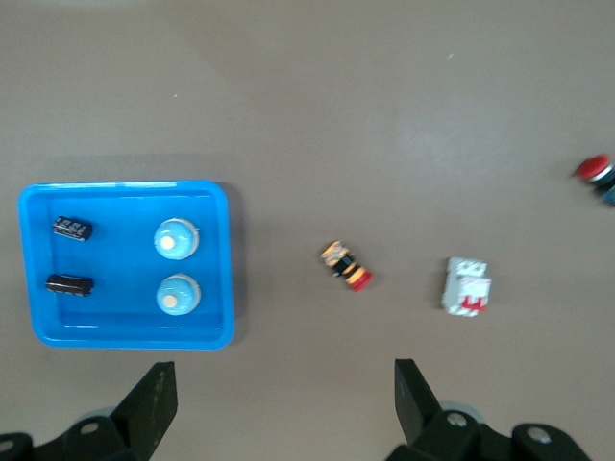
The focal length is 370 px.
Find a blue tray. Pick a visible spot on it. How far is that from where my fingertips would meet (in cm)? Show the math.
Where the fingertips would meet: at (285, 367), depth ≈ 16.4 cm
Blue tray: at (126, 188), depth ≈ 55.1 cm
Forward = object depth - fingertip depth = 55.1 - 16.4 = 38.7 cm
Right of the fingertips ≈ -26.2 cm
Down from the fingertips ≈ -12.4 cm
Total distance = √(forward² + right² + down²) = √(38.7² + (-26.2)² + (-12.4)²) = 48.4 cm
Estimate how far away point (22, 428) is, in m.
0.661
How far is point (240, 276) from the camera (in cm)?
59.0
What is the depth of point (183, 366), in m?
0.620
